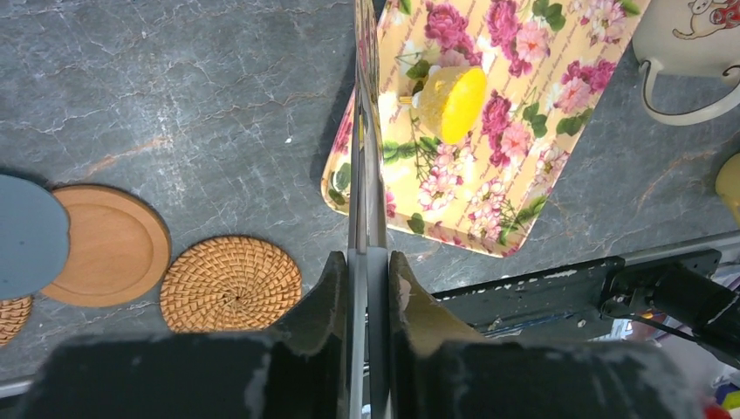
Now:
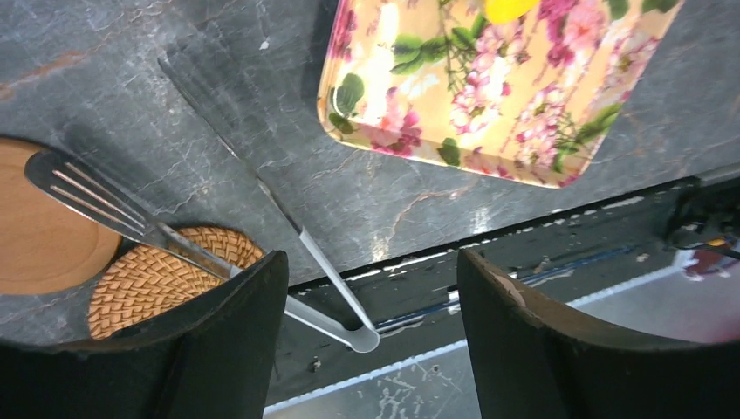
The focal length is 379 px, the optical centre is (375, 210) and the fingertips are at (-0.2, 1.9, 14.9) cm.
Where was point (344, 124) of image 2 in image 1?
[339, 197]
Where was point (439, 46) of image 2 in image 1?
[410, 148]
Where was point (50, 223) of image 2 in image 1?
[118, 251]
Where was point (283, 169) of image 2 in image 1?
[290, 227]
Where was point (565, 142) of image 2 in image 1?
[508, 222]
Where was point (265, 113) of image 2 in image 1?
[283, 185]
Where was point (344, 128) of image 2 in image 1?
[338, 201]
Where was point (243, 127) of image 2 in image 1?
[265, 194]
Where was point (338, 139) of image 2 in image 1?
[333, 208]
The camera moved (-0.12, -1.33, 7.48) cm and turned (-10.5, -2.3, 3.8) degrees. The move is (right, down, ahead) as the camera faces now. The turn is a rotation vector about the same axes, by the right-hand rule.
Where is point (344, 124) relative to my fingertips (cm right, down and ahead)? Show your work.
In image 1: (339, 197)
Lens distortion: small
Corrected for the turn = (339, 197) rotated by (10.5, 2.3, -3.8) degrees = (351, 128)
Disparity in x = 351 - 344 = 7 px, too small to triangulate
Depth by eye ≈ 21.7 cm
Right of the camera = (x - centre x) · depth / focal length = (344 - 375) · 21.7 / 379 = -1.8 cm
Down from the camera = (y - centre y) · depth / focal length = (124 - 210) · 21.7 / 379 = -4.9 cm
Offset = (right, down, depth) - fingertips = (-1.8, -4.9, 21.7) - (-0.2, 1.9, 14.9) = (-1.6, -6.8, 6.8) cm
Would closing now pinch that exact spot? no
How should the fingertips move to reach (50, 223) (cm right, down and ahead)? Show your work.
In image 1: (118, 251)
Lens distortion: small
Corrected for the turn = (118, 251) rotated by (10.5, 2.3, -3.8) degrees = (142, 197)
Disparity in x = 142 - 50 = 92 px
Pixels from centre = 142 - 375 = -233 px
Depth = (focal length · move right - pixels from centre · move ahead) / disparity = (379 · (-0.12) - (-233) · 7.48) / 92 = (-45.48 - (-1742.84)) / 92 = 1697.36 / 92 = 18.4 cm
Right of the camera ≈ -16.0 cm
Down from the camera ≈ 0.6 cm
Offset = (right, down, depth) - fingertips = (-16.0, 0.6, 18.4) - (-0.2, 1.9, 14.9) = (-15.8, -1.3, 3.5) cm
Would closing now pinch that exact spot? no
